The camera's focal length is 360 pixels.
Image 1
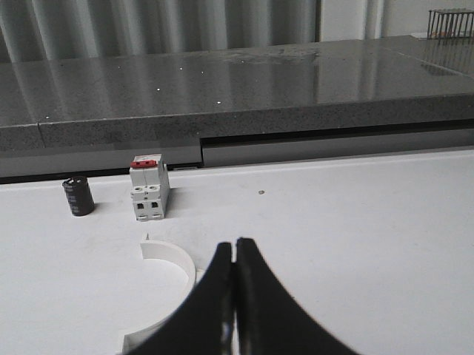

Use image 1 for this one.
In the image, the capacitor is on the left.
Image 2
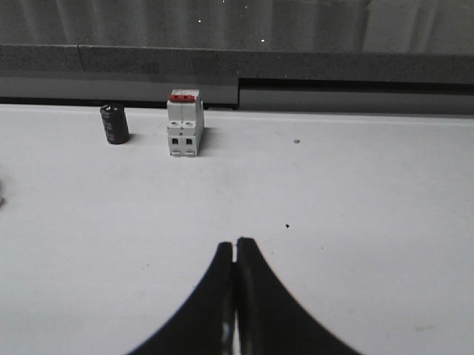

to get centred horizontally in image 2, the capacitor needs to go right.
